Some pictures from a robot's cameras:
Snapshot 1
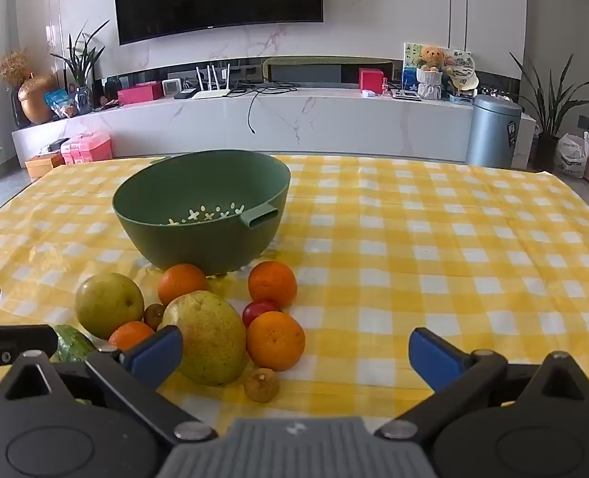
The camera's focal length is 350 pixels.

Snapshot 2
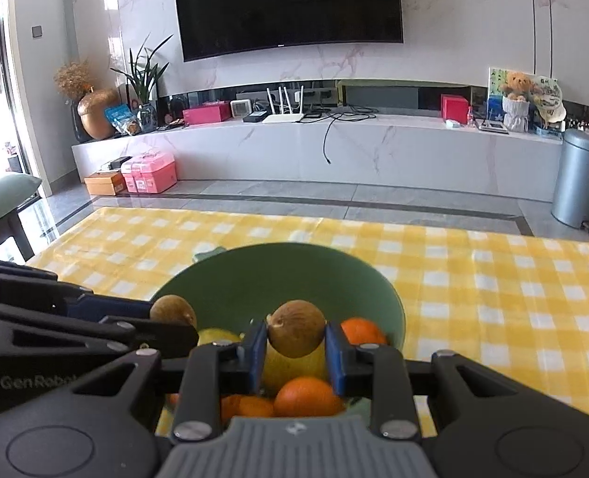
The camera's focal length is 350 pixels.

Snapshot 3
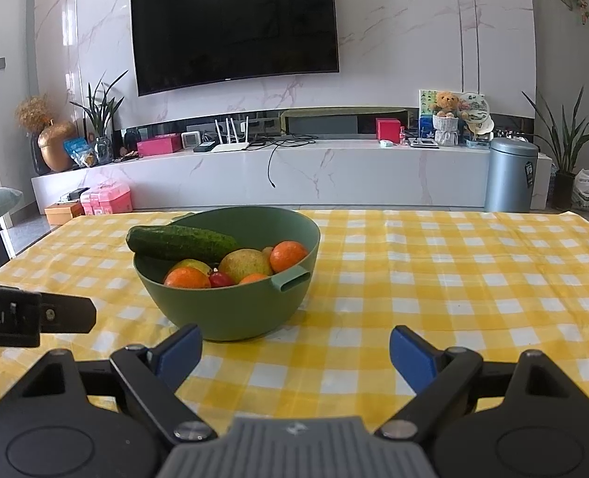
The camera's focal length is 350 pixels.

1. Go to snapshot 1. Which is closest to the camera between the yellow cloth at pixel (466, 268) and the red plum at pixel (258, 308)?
The red plum
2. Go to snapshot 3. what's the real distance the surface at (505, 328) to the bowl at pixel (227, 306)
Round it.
11 inches
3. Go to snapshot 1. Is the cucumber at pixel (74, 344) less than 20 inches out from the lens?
Yes
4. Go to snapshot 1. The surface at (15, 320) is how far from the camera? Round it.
11 inches
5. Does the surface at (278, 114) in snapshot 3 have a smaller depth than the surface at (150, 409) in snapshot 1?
No
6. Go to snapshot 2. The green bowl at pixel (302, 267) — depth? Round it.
13 inches
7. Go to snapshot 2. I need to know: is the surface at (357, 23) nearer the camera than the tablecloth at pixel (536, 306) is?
No
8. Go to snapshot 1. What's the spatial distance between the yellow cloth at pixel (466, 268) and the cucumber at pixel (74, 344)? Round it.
15 inches
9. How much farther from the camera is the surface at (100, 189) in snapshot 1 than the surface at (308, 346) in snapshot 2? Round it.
17 inches
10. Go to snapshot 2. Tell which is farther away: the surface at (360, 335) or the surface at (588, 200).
The surface at (588, 200)
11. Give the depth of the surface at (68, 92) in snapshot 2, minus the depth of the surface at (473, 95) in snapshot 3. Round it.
11 inches
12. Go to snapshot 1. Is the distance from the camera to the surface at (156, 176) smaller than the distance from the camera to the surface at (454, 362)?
No
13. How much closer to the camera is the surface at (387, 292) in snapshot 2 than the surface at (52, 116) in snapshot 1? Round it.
64 inches
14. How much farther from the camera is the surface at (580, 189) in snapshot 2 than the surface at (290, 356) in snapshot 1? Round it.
33 inches
